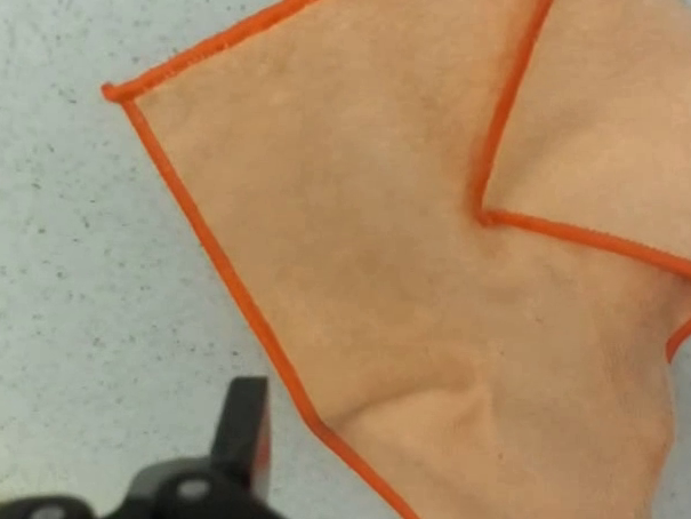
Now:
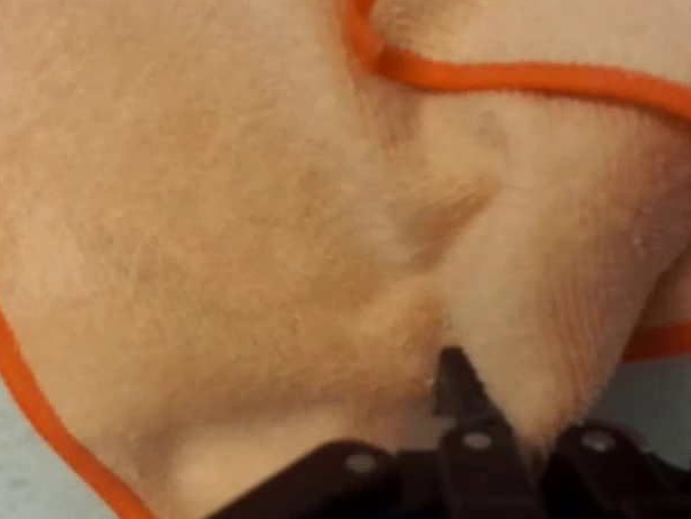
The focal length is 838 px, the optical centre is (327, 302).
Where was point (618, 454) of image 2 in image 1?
on the gripper
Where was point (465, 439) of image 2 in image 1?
on the gripper
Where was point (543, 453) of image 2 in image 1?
on the gripper
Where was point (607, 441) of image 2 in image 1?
on the gripper
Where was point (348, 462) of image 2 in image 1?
on the gripper
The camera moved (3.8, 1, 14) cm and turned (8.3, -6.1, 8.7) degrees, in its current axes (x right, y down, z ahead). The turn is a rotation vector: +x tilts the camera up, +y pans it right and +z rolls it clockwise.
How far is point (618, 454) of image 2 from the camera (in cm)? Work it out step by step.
In image 1: it moves with the camera, so can't triangulate
Depth ≈ 12.4 cm
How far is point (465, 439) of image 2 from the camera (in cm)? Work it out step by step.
In image 1: it moves with the camera, so can't triangulate
Depth ≈ 12.8 cm
